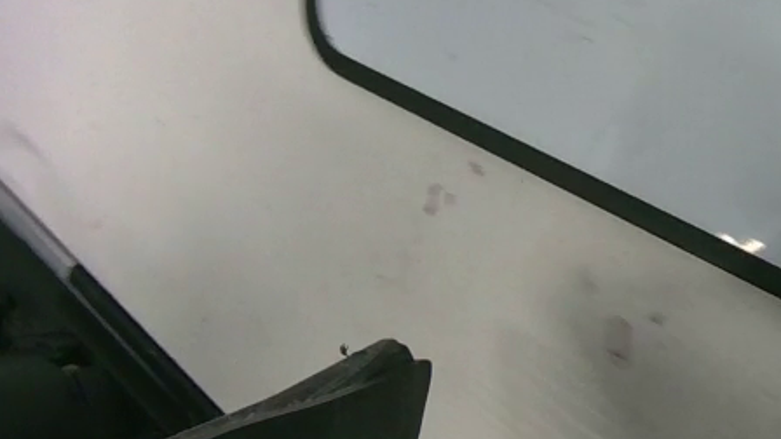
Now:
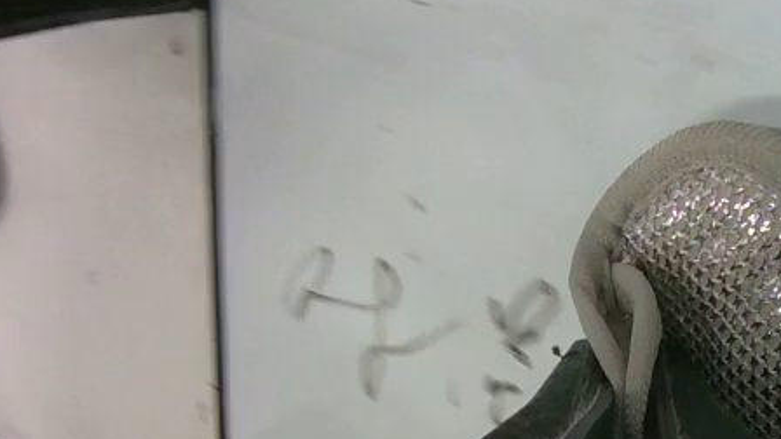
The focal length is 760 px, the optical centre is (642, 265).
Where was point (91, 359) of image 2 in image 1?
[240, 85]
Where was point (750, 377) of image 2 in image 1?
moved
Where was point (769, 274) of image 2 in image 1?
out of view
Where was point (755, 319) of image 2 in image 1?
out of view
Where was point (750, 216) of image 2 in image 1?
out of view
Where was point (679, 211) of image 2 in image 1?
out of view
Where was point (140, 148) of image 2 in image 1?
out of view
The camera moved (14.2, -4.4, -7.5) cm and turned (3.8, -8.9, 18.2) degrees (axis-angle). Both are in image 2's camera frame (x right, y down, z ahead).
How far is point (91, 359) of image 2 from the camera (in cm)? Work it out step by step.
In image 1: (240, 85)
Lens distortion: too large to triangulate
Depth by eye ~ 32.0 cm
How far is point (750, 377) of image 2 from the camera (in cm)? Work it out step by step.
In image 1: it moved, so can't triangulate
Depth by eye ~ 12.6 cm
